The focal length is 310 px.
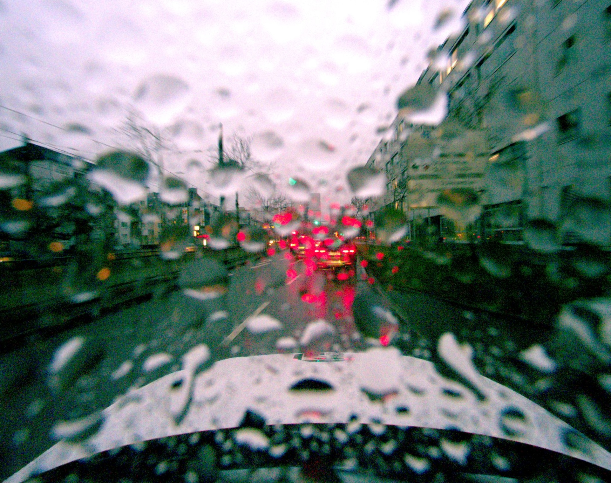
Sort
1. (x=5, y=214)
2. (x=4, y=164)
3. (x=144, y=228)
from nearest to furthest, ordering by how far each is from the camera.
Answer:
(x=5, y=214) → (x=4, y=164) → (x=144, y=228)

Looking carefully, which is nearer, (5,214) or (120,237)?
(5,214)

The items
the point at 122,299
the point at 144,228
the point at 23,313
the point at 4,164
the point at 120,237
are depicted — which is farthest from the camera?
the point at 144,228

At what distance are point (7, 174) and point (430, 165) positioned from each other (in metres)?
54.1

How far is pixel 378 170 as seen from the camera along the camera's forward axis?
10066 mm

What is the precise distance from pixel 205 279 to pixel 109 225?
203 feet

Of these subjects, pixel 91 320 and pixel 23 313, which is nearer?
pixel 23 313

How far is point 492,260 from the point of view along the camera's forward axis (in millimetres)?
11604

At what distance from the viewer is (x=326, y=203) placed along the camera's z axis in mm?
12262

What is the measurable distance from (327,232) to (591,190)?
1217 cm

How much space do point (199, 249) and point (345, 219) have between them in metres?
6.69

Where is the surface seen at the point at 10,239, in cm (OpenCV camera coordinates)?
(-4083, -32, 4419)

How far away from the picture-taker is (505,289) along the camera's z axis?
6965 millimetres

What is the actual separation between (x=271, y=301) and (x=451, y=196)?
20.4 ft

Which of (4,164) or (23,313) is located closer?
(23,313)

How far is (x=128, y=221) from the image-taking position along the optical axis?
6753 centimetres

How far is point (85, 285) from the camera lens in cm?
700

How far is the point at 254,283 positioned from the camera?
421 inches

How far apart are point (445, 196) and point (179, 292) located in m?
8.71

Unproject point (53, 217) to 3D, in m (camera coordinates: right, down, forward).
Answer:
(-38.86, -3.64, 48.96)

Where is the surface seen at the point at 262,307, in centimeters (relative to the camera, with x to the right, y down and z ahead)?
(-96, 149, 715)

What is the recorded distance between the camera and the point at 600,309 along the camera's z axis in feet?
8.10

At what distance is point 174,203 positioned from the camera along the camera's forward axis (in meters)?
37.0
